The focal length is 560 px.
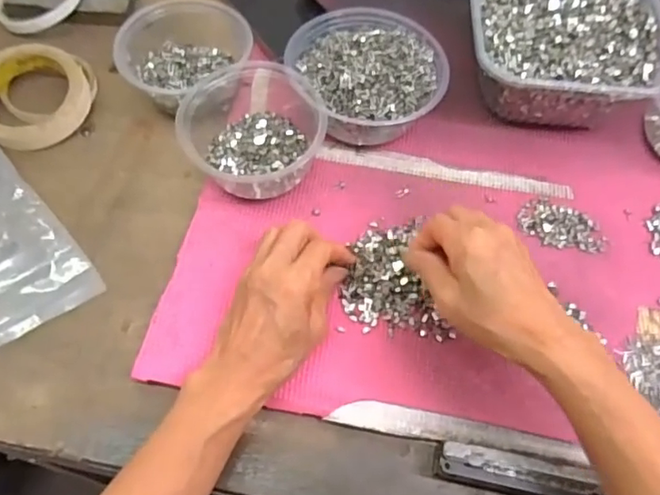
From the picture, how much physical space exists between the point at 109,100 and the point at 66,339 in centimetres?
23.4

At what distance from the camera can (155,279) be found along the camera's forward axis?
1.481ft

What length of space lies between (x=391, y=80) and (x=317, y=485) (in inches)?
12.55

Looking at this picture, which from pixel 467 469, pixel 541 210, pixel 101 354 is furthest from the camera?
pixel 541 210

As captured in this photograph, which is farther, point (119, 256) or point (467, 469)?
point (119, 256)

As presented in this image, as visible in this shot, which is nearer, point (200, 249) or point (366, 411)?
point (366, 411)

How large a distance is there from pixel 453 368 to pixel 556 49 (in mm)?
286

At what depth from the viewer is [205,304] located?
0.429 meters

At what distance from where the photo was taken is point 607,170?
1.656 feet

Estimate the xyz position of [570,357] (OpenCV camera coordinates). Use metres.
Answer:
(0.135, 0.062, 0.313)

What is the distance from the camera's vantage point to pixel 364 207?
18.86 inches

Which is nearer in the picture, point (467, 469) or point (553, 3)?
point (467, 469)

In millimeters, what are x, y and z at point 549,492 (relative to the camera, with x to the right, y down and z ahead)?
(144, 161, 365)

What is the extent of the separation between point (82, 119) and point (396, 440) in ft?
1.272

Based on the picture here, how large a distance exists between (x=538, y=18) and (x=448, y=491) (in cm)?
41.3

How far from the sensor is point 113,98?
1.751 ft

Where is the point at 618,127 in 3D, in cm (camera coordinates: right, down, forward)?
(27.2, -11.3, 52.3)

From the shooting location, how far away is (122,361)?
41.8 centimetres

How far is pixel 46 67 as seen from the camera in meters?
0.534

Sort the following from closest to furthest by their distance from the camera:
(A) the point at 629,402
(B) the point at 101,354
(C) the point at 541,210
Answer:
(A) the point at 629,402
(B) the point at 101,354
(C) the point at 541,210

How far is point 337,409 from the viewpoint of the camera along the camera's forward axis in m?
0.395

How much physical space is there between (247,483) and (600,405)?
0.230 meters

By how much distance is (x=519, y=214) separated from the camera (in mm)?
478
